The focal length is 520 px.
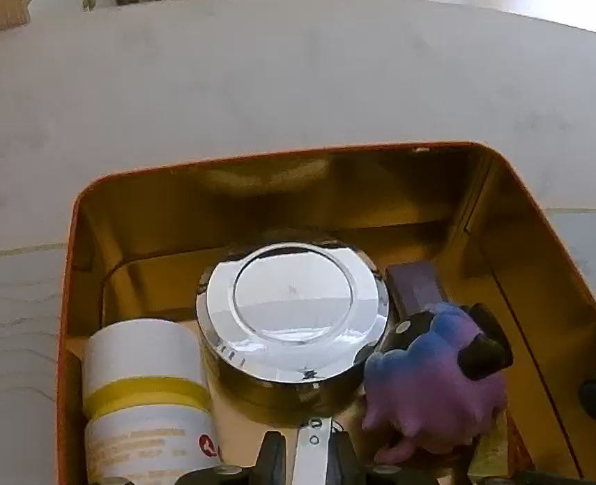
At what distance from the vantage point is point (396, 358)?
0.520 ft

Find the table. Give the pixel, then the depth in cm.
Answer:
(242, 78), 36.2 cm

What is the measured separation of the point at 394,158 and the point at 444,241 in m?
0.064

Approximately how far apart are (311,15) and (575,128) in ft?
0.799

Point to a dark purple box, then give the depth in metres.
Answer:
(415, 289), 0.217 metres

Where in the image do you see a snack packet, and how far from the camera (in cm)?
[496, 452], 16.1 cm

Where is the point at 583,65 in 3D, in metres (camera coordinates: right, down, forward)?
(0.276, -0.184, 0.439)

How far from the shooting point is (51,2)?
0.530 meters

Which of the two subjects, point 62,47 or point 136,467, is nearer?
point 136,467

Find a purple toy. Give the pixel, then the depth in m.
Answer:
(433,389), 0.150 m

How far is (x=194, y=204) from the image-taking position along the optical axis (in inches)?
8.56

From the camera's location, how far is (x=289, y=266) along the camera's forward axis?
20.9 cm

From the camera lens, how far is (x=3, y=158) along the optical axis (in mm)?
302

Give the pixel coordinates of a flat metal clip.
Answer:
[310,483]

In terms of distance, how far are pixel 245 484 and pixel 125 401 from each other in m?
0.063

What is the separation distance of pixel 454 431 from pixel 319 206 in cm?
11.9

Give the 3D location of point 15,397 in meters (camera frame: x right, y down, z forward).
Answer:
(-0.124, 0.063, 0.196)

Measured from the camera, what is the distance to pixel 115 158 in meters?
0.301

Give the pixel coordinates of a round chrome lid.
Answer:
(294,312)

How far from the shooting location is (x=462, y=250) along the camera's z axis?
0.254m

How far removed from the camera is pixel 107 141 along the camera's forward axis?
31.2 cm

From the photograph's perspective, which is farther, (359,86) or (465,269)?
(359,86)

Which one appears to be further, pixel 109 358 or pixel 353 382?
pixel 353 382
